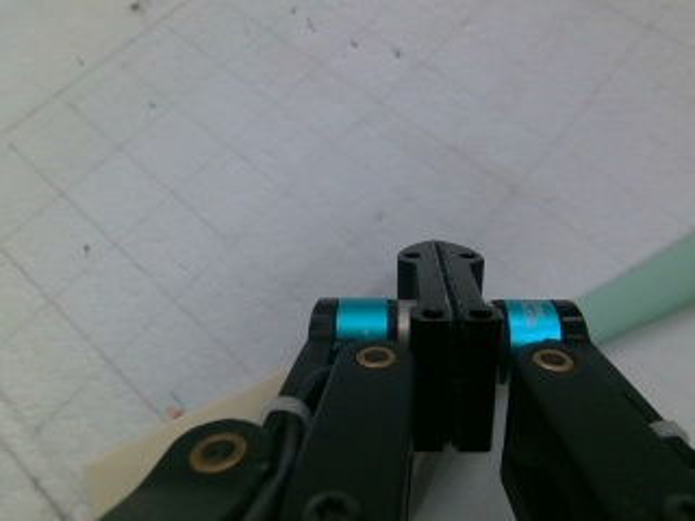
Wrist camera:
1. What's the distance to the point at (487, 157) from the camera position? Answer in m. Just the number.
0.129
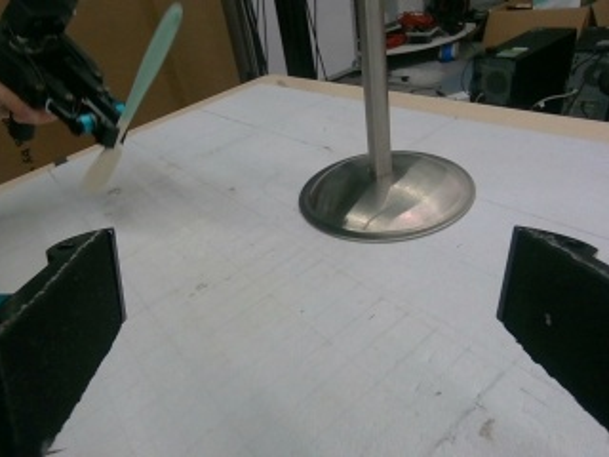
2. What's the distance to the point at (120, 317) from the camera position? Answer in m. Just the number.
0.086
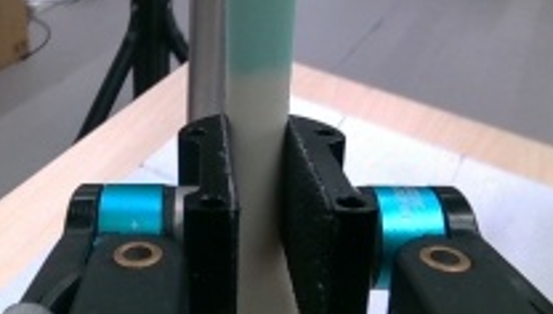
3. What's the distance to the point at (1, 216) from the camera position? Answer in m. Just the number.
0.462
